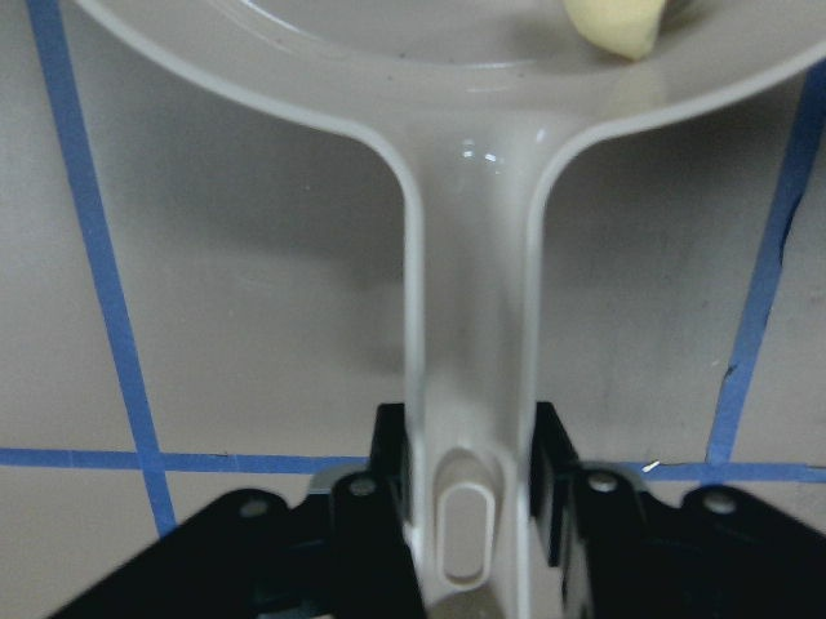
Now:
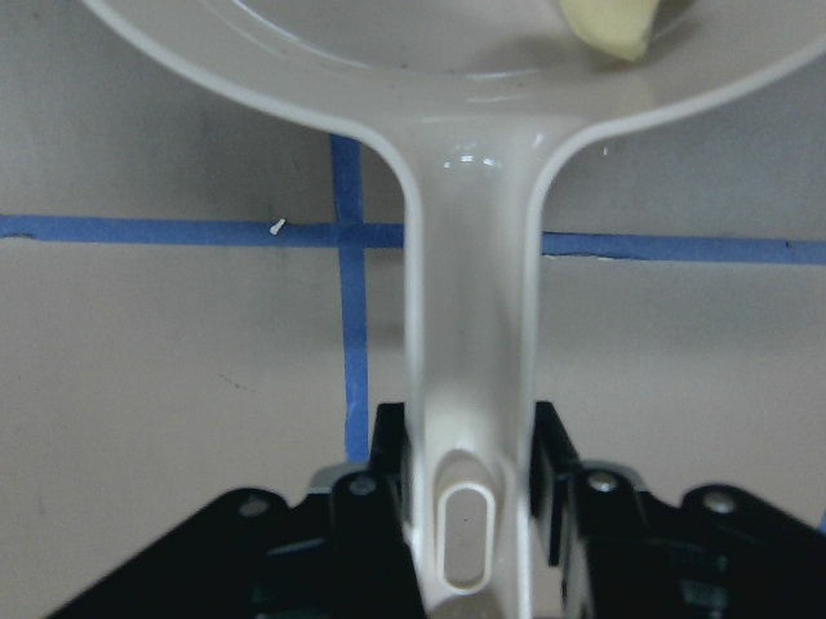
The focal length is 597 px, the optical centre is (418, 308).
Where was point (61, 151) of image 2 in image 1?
hidden
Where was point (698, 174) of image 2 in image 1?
out of view
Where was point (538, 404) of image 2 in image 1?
on the gripper
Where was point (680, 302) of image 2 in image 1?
out of view
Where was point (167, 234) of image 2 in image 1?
hidden
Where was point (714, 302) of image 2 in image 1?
out of view
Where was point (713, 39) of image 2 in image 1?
out of view
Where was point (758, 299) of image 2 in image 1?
out of view
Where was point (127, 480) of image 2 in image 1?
out of view
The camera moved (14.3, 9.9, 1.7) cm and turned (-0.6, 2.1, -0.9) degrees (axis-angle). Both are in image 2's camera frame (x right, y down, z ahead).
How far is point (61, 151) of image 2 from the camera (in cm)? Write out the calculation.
Match in image 1: hidden, so can't triangulate
Estimated depth ~ 21.9 cm
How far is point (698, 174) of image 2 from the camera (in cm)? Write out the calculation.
Match in image 1: out of view, so can't triangulate
Estimated depth ~ 22.2 cm
